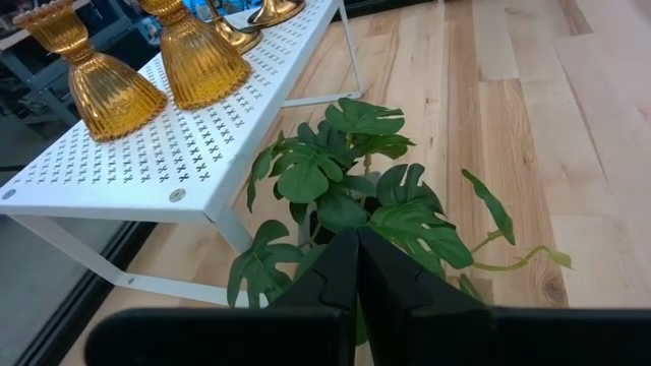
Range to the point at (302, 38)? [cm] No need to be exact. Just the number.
30
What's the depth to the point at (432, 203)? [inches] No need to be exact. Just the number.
8
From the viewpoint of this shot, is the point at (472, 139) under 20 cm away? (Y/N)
N
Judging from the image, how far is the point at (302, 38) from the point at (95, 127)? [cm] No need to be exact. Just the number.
19
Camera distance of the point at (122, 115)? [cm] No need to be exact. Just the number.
25
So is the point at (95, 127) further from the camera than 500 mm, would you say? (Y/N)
N
